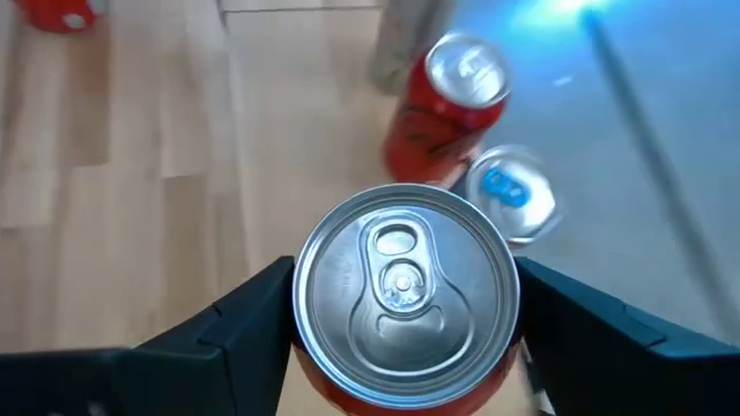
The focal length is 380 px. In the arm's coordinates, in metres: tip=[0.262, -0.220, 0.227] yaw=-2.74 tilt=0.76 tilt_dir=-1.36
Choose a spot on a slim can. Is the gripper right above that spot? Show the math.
Slim can: pixel (407, 279)
Going straight down, the gripper lands at: (412, 273)
Gap right in the picture ≈ -0.006 m
Gap up in the picture ≈ -0.005 m
Picture right, in the arm's axes = (cos(yaw), sin(yaw)) = (cos(-2.74), sin(-2.74)) = (-0.920, -0.391)
Picture up, in the arm's axes = (-sin(yaw), cos(yaw)) = (0.391, -0.920)
Move = gap right · picture right + gap up · picture up = -0.006 · (-0.920, -0.391) + (-0.005) · (0.391, -0.920) = (0.004, 0.007) m
New position = tip + move = (0.262, -0.220) + (0.004, 0.007) = (0.266, -0.213) m
Length of the move = √(0.004² + 0.007²) = 0.008 m
Lined up (within 0.02 m)? 0.008 < 0.02, so yes
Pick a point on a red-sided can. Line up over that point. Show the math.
Red-sided can: pixel (451, 108)
Going straight down, the gripper lands at: (412, 273)
Gap right in the picture ≈ 0.047 m
Gap up in the picture ≈ 0.117 m
Picture right, in the arm's axes = (cos(yaw), sin(yaw)) = (cos(-2.74), sin(-2.74)) = (-0.920, -0.391)
Picture up, in the arm's axes = (-sin(yaw), cos(yaw)) = (0.391, -0.920)
Move = gap right · picture right + gap up · picture up = 0.047 · (-0.920, -0.391) + 0.117 · (0.391, -0.920) = (0.003, -0.126) m
New position = tip + move = (0.262, -0.220) + (0.003, -0.126) = (0.265, -0.346) m
Length of the move = √(0.003² + (-0.126)²) = 0.126 m
Lined up already (within 0.02 m)? 0.126 ≥ 0.02, so no
